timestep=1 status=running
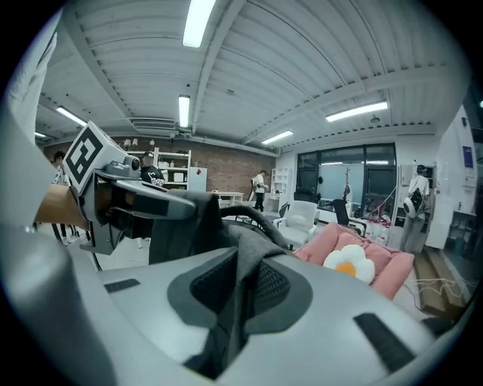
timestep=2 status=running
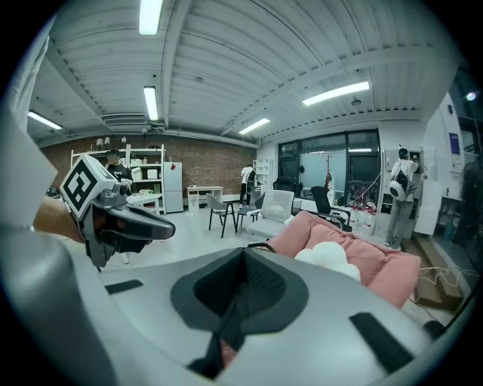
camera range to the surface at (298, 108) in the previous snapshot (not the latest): 2.04 metres
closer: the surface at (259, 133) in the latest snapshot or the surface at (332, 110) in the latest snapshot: the surface at (332, 110) in the latest snapshot
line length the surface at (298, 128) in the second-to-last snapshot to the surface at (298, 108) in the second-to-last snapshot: 1.12 metres
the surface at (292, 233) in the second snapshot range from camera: 0.59 metres
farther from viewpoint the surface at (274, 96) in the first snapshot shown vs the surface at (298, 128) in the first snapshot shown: the surface at (298, 128) in the first snapshot shown
